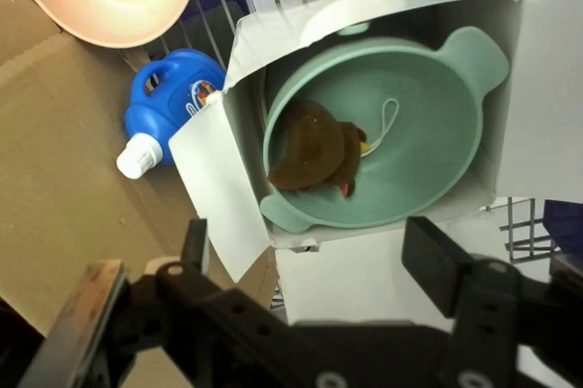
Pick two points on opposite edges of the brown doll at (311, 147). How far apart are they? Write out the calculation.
True size ≈ 4.9 cm
Endpoints: (284, 143), (360, 157)
Apparent size = sqrt((360 - 284)^2 + (157 - 143)^2) = 77 px
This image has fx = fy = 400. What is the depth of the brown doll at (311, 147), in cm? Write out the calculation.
Distance = focal length * true size / apparent size = 400 * 4.9 / 77 = 25.5 cm
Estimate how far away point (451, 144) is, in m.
0.227
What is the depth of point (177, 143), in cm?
20.5
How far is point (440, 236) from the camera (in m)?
0.143
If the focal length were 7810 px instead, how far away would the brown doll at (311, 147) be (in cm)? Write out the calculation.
Distance = focal length * true size / apparent size = 7810 * 4.9 / 77 = 497.0 cm
